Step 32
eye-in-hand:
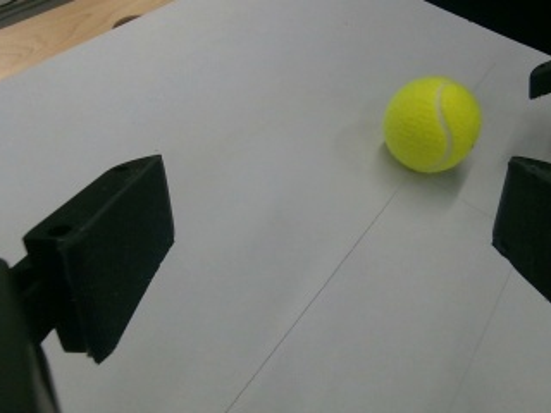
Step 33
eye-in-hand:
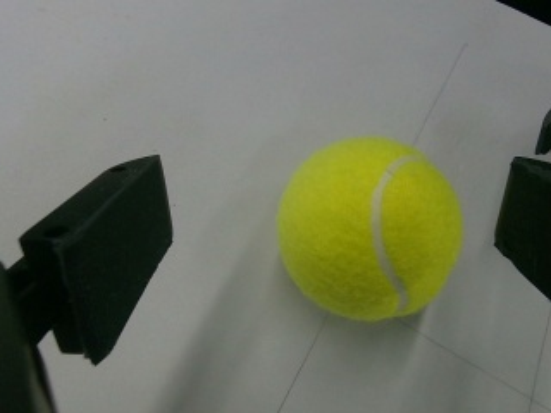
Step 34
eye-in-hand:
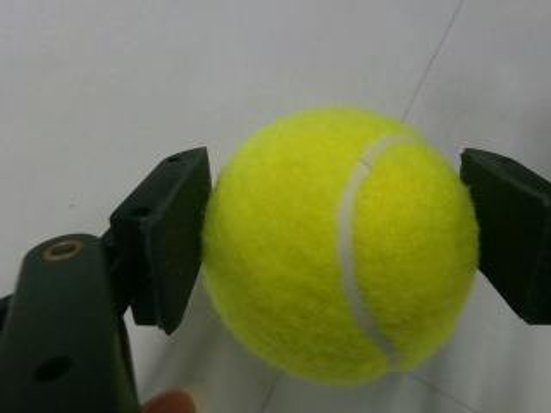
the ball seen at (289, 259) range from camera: 6.0 cm.
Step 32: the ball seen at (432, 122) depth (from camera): 23.1 cm.
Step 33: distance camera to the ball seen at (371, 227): 10.7 cm.
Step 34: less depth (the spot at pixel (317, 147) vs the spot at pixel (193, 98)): The spot at pixel (317, 147).
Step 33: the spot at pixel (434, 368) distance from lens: 15.1 cm.
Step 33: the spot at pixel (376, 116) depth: 20.5 cm.
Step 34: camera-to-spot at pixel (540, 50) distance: 18.5 cm.
